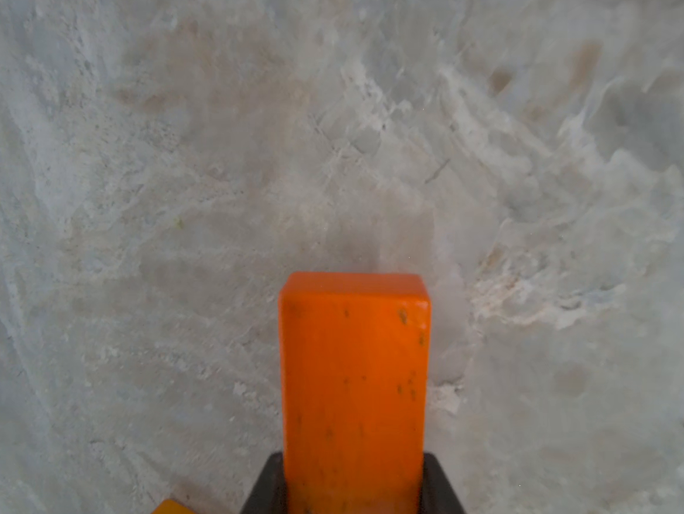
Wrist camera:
Input: What's the z-distance of point column 444, row 377 from the camera, in millimeters?
Output: 112 mm
Input: Find the depth of point column 179, row 159. Use millimeters.
Output: 129 mm
Input: What's the camera depth reading for point column 445, row 47, in millimeters?
Output: 93 mm
Input: Point column 584, row 189 is how far from the camera, in millimeters?
Output: 89 mm
Input: Is distance camera to point column 408, row 16 smaller than 50 mm? Reply YES or NO.
Output: NO
Input: Give the depth of point column 554, row 422 relative to the camera. Use millimeters.
Output: 103 mm
Input: What distance separates point column 445, row 47 from point column 554, row 422, in millimeters?
Output: 94 mm
